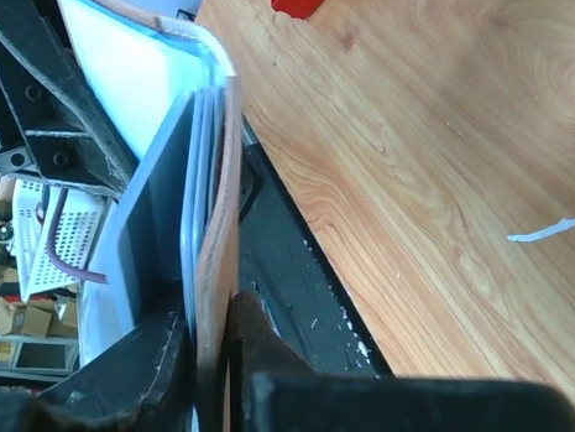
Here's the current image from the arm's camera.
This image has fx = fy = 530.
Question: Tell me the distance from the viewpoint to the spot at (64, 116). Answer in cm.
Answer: 21.2 cm

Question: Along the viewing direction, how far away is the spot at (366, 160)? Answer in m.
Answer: 0.347 m

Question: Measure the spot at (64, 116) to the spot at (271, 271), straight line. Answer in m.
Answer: 0.238 m

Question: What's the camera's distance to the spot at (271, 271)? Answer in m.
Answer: 0.420 m

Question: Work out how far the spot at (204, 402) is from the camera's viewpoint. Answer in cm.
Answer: 10.2 cm

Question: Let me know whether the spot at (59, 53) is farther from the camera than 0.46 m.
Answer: no

